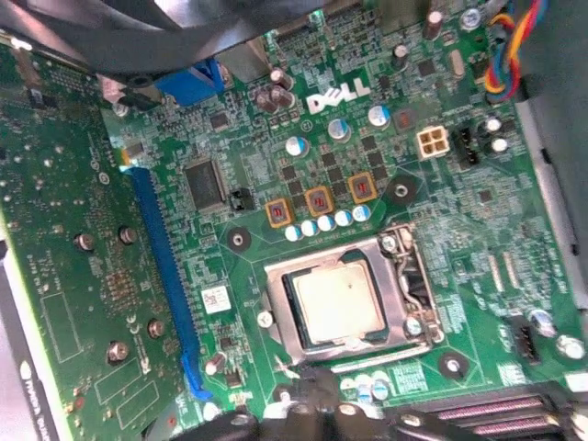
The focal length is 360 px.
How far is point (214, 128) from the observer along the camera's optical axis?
16.7 cm

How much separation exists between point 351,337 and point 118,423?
9.2 cm

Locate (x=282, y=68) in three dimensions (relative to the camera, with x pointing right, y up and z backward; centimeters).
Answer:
(-0.5, 6.9, -15.9)

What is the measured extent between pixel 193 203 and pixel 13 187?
0.234 ft

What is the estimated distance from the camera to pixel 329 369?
0.160 m

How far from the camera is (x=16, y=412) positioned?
17.4cm

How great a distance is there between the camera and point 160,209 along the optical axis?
0.177 metres

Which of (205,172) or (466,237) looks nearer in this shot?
(466,237)

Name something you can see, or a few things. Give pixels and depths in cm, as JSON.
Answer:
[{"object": "green motherboard", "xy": [386, 166], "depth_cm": 15.1}]

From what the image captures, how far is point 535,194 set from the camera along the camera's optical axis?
14.0 cm

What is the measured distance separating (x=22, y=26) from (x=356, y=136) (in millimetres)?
114

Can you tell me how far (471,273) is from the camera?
147 millimetres

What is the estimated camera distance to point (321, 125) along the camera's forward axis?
157 mm

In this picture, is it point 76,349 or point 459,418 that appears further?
point 459,418

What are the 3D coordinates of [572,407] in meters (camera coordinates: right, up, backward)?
(0.102, -0.067, -0.131)

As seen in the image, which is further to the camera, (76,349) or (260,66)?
(260,66)

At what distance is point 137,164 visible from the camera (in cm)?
17.8

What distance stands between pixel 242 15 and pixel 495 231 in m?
0.121
